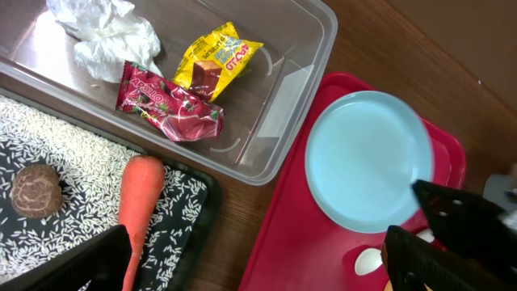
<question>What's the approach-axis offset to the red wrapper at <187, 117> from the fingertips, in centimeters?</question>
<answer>17.6</answer>
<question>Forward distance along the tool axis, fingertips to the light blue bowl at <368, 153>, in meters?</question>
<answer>0.261</answer>
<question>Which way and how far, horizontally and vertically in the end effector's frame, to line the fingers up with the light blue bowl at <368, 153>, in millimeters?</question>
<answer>right: 157, down: 101</answer>
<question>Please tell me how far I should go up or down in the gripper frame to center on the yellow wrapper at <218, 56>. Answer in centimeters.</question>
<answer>up: 3.6</answer>
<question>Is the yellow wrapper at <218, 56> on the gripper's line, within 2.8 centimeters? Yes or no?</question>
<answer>No.</answer>
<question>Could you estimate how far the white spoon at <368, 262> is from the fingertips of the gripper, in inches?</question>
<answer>12.9</answer>
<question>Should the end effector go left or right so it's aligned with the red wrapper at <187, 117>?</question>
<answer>left</answer>
